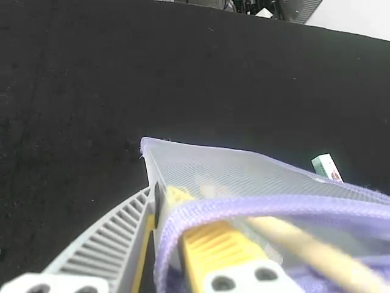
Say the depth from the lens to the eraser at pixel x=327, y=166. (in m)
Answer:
0.307
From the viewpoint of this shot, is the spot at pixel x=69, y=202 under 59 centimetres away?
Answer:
yes
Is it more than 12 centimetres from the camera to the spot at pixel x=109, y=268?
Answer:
no
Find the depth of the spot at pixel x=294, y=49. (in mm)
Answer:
366
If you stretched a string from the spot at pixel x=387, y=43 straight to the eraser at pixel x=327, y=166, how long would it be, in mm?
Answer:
238
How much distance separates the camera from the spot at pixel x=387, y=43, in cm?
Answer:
40.1
